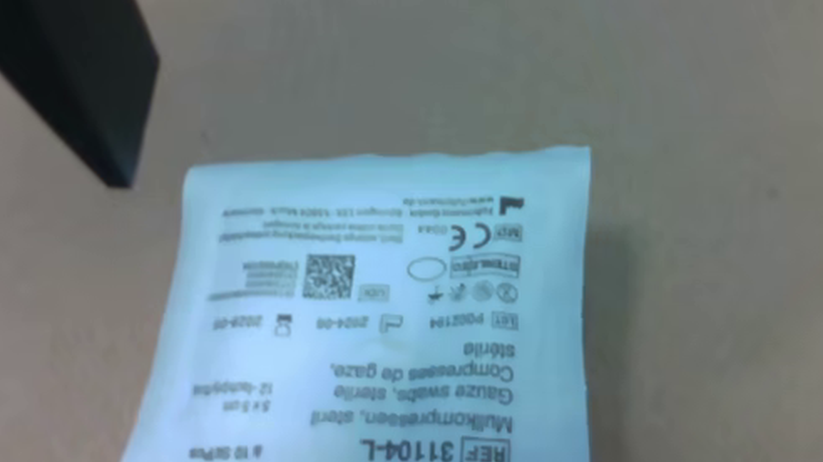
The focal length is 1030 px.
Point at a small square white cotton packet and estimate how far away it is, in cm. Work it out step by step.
Location: (362, 414)
Edge pixels: (154, 366), (582, 366)
Apparent span = 582 − 154 = 428 px
Actual span ≈ 6.8 cm
Distance = focal length × actual span ÷ apparent span = 1030 × 6.8 ÷ 428 = 16.4 cm
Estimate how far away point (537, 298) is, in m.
0.164
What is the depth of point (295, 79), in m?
0.231
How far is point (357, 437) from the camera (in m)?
0.151
